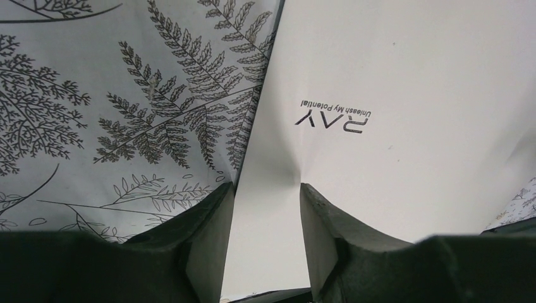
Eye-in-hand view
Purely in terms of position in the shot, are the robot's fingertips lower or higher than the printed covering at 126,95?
lower
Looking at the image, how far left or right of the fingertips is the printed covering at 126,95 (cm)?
5.4 cm to the left
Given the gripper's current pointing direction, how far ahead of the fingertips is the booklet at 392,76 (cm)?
3.2 cm
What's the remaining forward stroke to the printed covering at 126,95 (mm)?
5 mm
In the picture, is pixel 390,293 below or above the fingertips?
below
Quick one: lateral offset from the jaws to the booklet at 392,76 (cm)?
6.2 cm to the right
